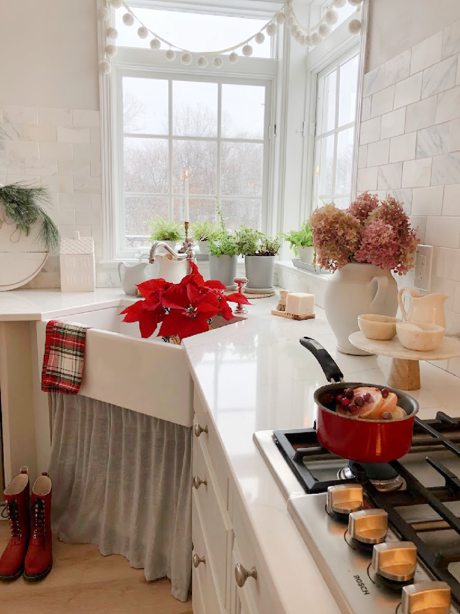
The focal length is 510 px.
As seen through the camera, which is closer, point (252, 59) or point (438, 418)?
point (438, 418)

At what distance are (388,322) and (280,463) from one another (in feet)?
1.77

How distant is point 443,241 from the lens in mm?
1342

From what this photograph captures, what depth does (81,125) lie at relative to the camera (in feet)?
8.07

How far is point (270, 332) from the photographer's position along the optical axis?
1638 millimetres

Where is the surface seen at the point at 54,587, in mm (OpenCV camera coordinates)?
(-620, 989, 1798)

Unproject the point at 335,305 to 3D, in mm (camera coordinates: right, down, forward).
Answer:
(288, -4, 1391)

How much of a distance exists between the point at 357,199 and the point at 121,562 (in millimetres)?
1550

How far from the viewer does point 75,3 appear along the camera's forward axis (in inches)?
93.0

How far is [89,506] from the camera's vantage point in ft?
6.39

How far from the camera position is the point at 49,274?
254 centimetres

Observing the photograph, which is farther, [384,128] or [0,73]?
[0,73]

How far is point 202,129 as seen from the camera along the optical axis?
106 inches

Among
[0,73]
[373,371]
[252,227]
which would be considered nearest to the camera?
[373,371]

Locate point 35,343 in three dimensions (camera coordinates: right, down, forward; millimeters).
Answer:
(-777, 146, 2035)

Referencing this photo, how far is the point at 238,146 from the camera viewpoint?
109 inches

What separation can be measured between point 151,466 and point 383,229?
1.07m

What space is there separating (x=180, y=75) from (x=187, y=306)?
1.54 metres

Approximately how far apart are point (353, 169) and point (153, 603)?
1.68 metres

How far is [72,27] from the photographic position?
2.38 m

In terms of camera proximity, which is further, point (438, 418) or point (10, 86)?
point (10, 86)

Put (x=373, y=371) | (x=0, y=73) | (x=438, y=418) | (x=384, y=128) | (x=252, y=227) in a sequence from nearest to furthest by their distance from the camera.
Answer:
1. (x=438, y=418)
2. (x=373, y=371)
3. (x=384, y=128)
4. (x=0, y=73)
5. (x=252, y=227)

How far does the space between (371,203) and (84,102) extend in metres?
1.65
